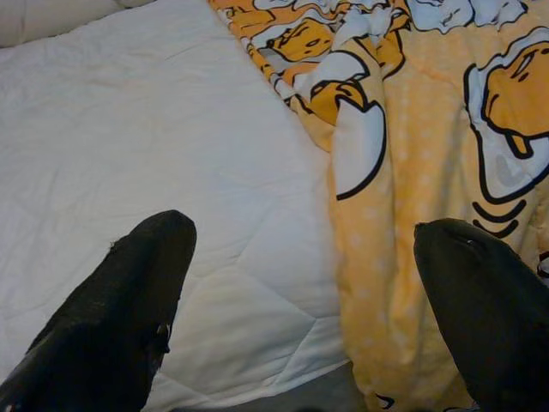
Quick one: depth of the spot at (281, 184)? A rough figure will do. approximately 39 centimeters
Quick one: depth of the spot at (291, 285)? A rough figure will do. approximately 34 centimeters
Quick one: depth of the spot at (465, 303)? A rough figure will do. approximately 8 centimeters
